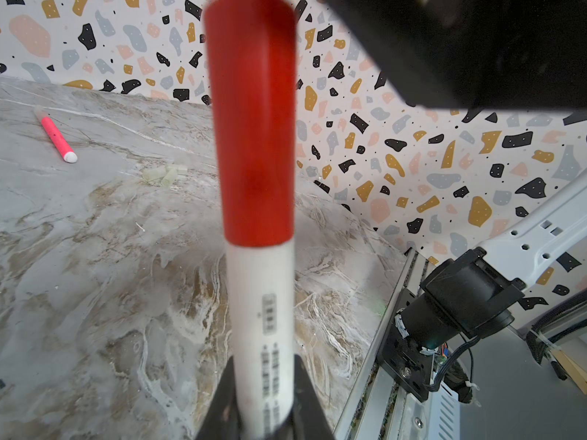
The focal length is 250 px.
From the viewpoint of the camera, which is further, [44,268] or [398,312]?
[398,312]

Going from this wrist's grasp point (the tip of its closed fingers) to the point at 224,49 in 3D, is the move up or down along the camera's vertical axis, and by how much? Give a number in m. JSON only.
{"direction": "up", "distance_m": 0.083}

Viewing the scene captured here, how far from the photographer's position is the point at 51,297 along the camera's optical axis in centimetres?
19.9

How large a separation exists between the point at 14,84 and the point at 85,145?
0.608 feet

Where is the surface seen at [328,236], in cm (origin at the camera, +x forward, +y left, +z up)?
(51.8, -7.0, -3.4)

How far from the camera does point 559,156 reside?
0.537m

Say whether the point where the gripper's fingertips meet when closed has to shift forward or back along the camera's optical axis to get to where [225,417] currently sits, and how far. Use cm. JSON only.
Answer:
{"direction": "back", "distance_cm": 3.4}

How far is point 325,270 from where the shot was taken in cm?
43.0

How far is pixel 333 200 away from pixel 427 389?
1.403 feet

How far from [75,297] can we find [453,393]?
18.84 inches

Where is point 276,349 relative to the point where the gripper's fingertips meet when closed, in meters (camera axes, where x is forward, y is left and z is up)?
(-0.030, -0.005, 0.024)

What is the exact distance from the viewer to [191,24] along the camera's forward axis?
2.096 ft

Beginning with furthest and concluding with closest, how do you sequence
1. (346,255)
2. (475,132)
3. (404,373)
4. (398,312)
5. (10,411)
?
(475,132) > (346,255) > (398,312) > (404,373) > (10,411)

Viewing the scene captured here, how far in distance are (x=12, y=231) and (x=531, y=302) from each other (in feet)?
2.956

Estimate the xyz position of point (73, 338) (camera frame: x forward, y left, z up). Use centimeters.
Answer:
(18.7, 18.4, -9.3)

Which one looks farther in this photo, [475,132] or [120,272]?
[475,132]

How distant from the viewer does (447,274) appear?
1.087 ft

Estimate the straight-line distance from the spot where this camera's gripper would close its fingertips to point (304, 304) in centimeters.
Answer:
26.3

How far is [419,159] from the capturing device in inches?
25.25

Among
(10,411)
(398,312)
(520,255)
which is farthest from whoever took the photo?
(398,312)

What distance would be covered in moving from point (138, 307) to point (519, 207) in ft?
2.385

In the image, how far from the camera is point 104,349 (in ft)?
0.630

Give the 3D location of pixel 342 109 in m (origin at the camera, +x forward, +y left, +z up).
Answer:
(0.699, -0.128, 0.277)

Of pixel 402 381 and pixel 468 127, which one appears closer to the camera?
pixel 402 381

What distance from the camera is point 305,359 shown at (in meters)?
0.284

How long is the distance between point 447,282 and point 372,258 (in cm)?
21.3

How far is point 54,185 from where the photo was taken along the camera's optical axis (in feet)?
0.932
